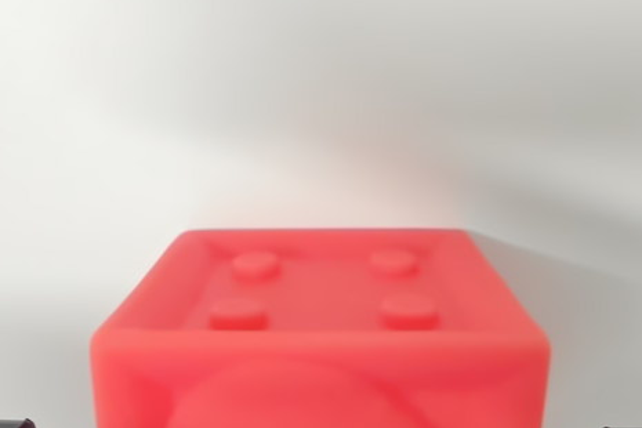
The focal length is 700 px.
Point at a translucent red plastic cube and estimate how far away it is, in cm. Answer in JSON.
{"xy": [322, 398], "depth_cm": 8.3}
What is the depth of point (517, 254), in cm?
13.3
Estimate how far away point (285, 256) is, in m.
0.116
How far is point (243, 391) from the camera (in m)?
0.083
